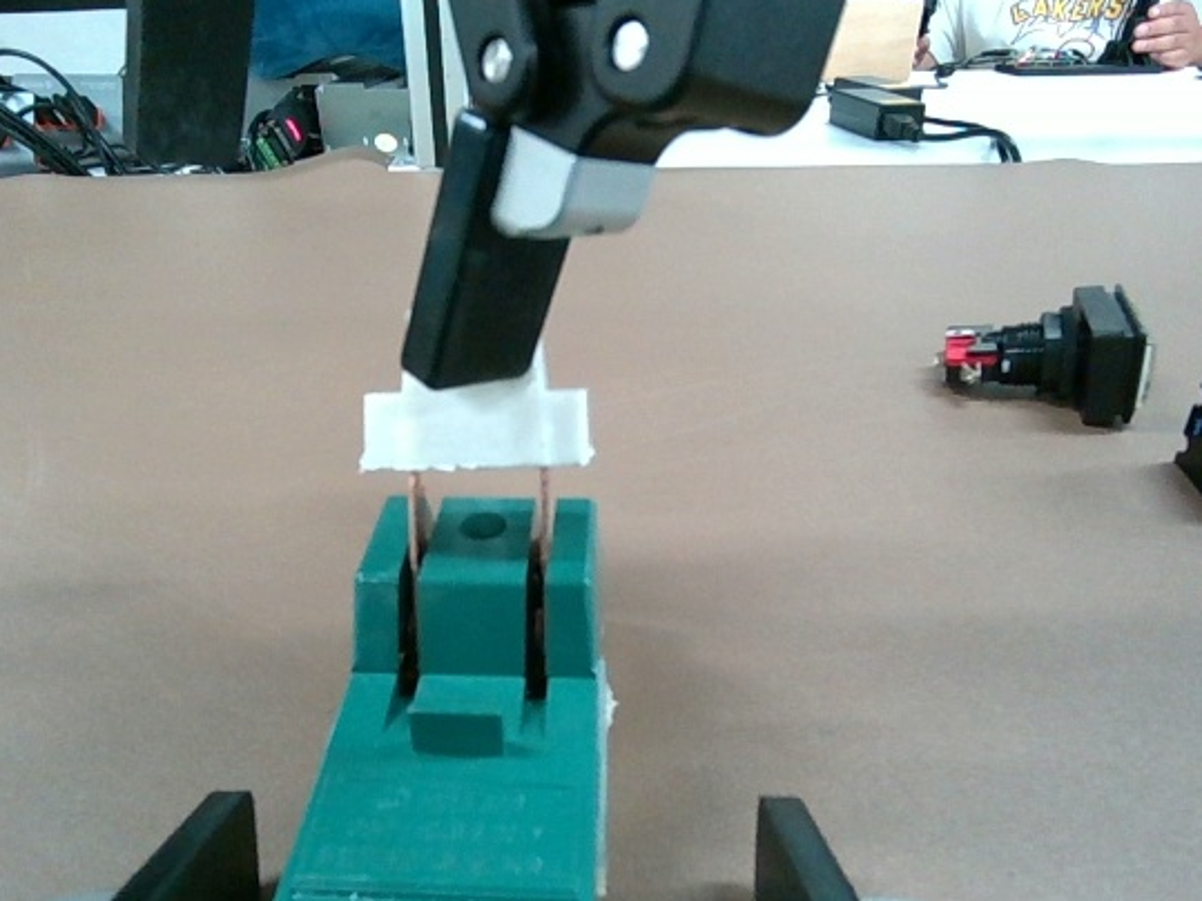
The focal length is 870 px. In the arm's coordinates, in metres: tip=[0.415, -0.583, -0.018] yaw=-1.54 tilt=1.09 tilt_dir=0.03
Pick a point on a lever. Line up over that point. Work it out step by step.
Lever: at (478, 431)
Going straight down, the gripper lands at: (503, 849)
Gap right in the image: about -0.002 m
Gap up in the image: about 0.027 m
Image right, in the arm's axes = (cos(yaw), sin(yaw)) = (cos(-1.54), sin(-1.54)) = (0.031, -1.000)
Image up, in the arm's axes = (-sin(yaw), cos(yaw)) = (1.000, 0.031)
Move = gap right * image right + gap up * image up = -0.002 * (0.031, -1.000) + 0.027 * (1.000, 0.031) = (0.027, 0.003) m
Goal = tip + move = (0.415, -0.583) + (0.027, 0.003) = (0.442, -0.580) m
Length of the move = sqrt(0.027^2 + 0.003^2) = 0.027 m
Lined up before the move (within 0.02 m)? 0.027 >= 0.02, so no
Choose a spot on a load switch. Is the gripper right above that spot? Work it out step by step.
Load switch: at (473, 625)
Going straight down, the gripper lands at: (503, 849)
Gap right in the image: about -0.003 m
Gap up in the image: about 0.008 m
Image right, in the arm's axes = (cos(yaw), sin(yaw)) = (cos(-1.54), sin(-1.54)) = (0.031, -1.000)
Image up, in the arm's axes = (-sin(yaw), cos(yaw)) = (1.000, 0.031)
Move = gap right * image right + gap up * image up = -0.003 * (0.031, -1.000) + 0.008 * (1.000, 0.031) = (0.008, 0.003) m
Goal = tip + move = (0.415, -0.583) + (0.008, 0.003) = (0.423, -0.580) m
Length of the move = sqrt(0.008^2 + 0.003^2) = 0.009 m
Lined up (within 0.02 m)? 0.009 < 0.02, so yes
